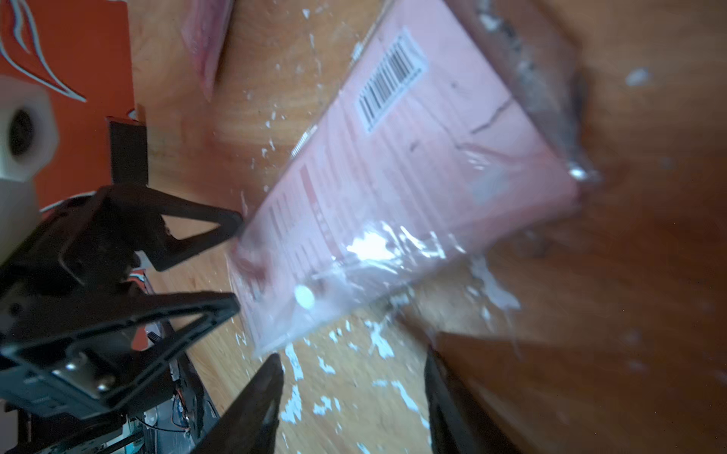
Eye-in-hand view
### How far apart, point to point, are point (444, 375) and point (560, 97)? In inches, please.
approx. 3.2 inches

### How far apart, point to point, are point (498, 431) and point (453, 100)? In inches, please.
approx. 3.2 inches

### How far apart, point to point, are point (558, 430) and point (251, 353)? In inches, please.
approx. 7.9 inches

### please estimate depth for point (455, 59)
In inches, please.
approx. 2.9 inches

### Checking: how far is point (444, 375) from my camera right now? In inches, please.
approx. 3.2 inches

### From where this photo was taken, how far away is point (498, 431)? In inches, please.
approx. 2.4 inches

